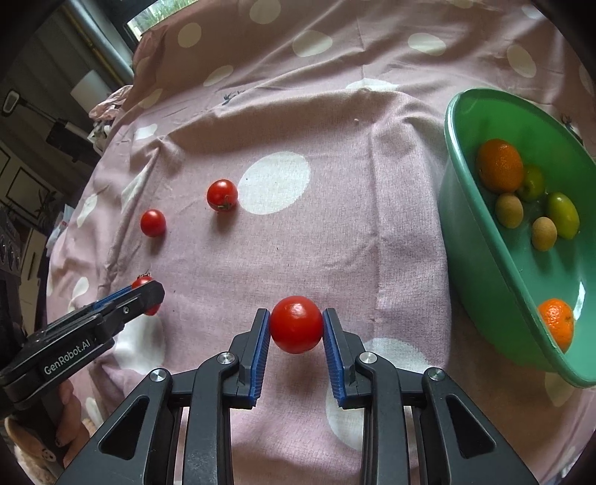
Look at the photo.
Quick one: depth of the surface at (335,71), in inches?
Its depth is about 9.5in.
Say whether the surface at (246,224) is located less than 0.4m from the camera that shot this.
yes
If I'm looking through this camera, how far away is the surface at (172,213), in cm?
About 21.6cm.
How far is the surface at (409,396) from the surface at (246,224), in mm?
Around 165mm.
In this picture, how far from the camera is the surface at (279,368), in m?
I'd estimate 0.135m.
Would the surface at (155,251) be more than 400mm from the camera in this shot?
no
